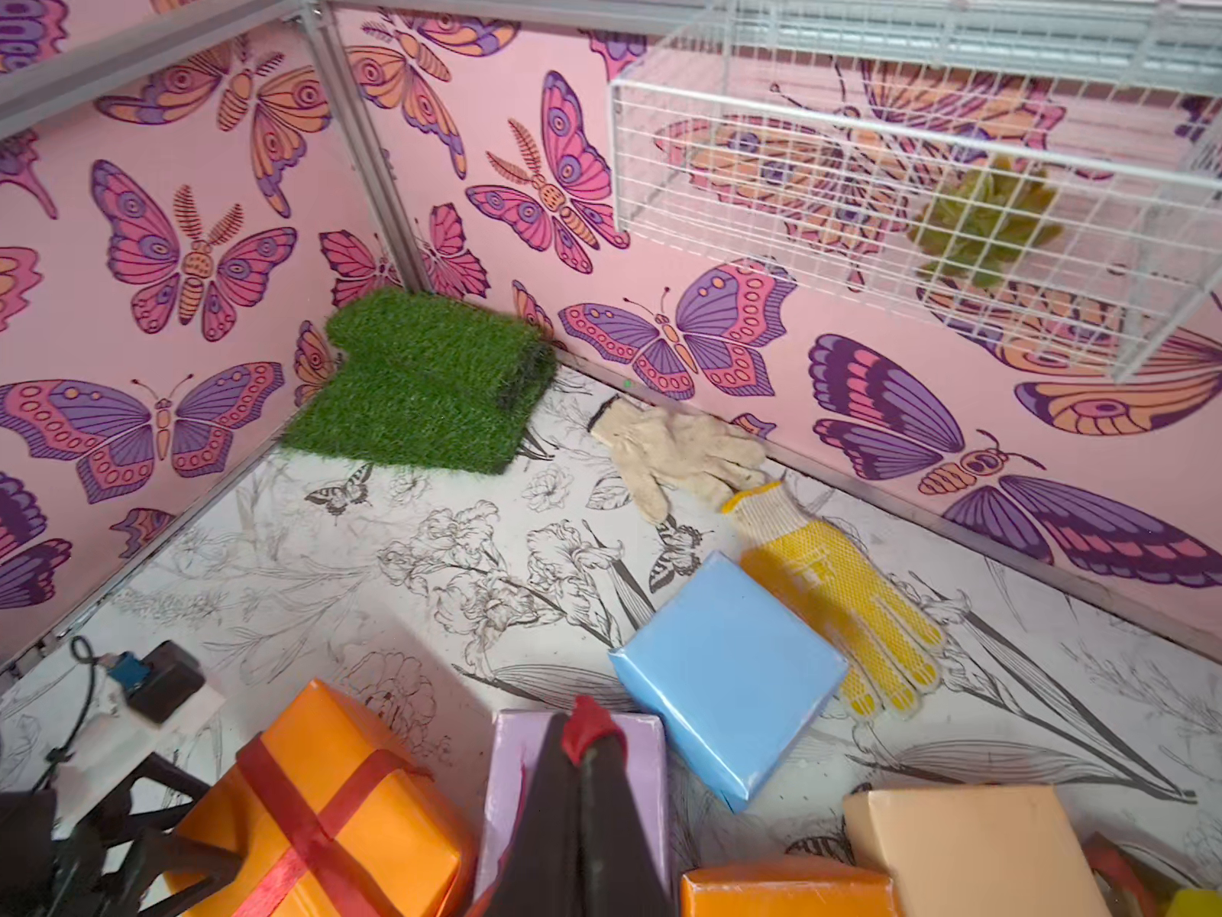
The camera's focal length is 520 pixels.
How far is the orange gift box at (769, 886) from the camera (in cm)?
32.5
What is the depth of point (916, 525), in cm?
54.2
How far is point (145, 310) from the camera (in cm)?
59.2
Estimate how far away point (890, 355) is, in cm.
48.3
